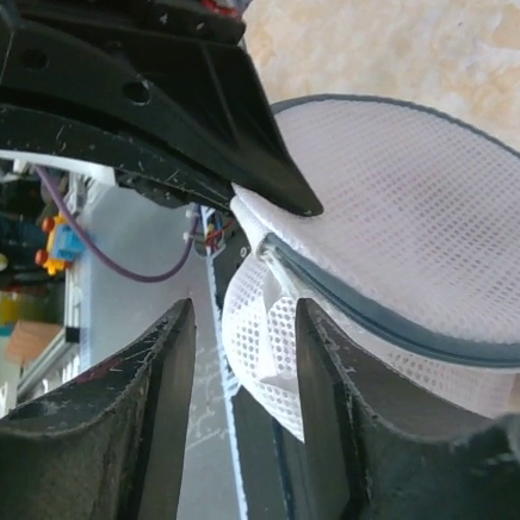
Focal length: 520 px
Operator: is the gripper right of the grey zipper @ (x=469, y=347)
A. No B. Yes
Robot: A. No
